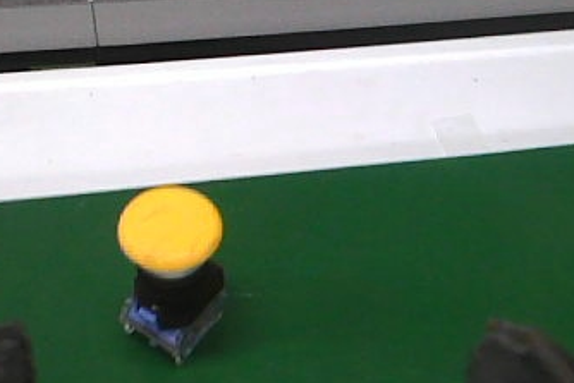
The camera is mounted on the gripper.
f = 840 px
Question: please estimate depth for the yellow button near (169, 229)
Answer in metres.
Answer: Around 0.307 meters

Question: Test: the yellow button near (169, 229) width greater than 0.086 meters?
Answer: No

